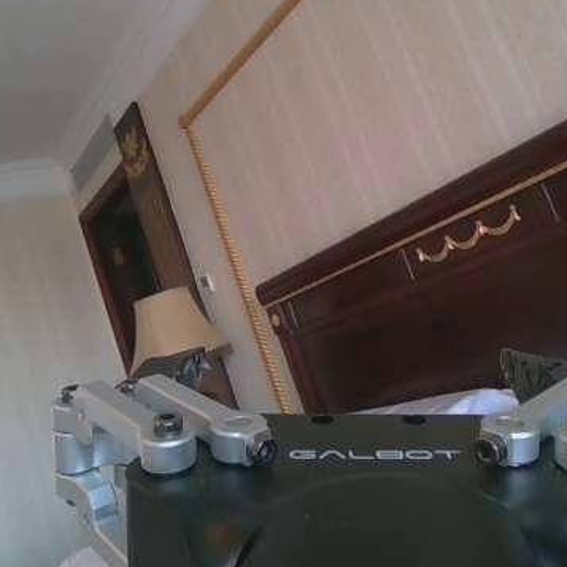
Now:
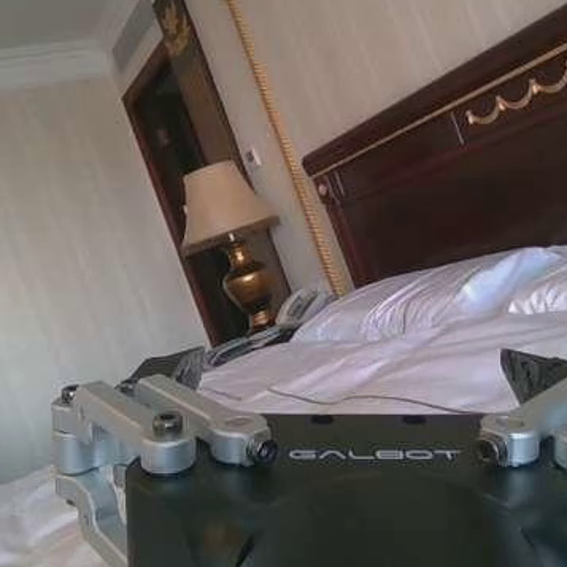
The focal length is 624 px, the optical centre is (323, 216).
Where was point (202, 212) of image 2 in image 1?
[152, 338]
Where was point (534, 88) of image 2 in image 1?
[481, 229]
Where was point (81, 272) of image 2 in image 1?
[22, 400]
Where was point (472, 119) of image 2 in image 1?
[422, 257]
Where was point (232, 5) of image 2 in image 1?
[191, 134]
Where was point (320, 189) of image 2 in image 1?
[273, 319]
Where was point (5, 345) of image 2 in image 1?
out of view
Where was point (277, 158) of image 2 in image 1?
[231, 285]
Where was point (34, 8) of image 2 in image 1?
out of view
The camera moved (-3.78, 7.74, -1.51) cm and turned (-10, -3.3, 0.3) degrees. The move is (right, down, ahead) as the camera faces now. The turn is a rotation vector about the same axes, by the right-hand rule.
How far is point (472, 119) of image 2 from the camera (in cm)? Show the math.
Same point in image 1: (422, 257)
Lens distortion: small
Corrected for the turn = (422, 257) rotated by (10, 3.3, -0.3) degrees = (460, 147)
Shift in y = 147 - 119 = 28 px
Pixels from centre = 147 - 216 = -69 px
Depth = (focal length · move down - pixels from centre · move ahead) / shift = (624 · 7.74 - (-69) · (-1.51)) / 28 = (4829.76 - 104.19) / 28 = 4725.57 / 28 = 168.8 cm
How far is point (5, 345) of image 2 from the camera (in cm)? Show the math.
Same point in image 1: out of view, so can't triangulate
Depth ≈ 327.9 cm
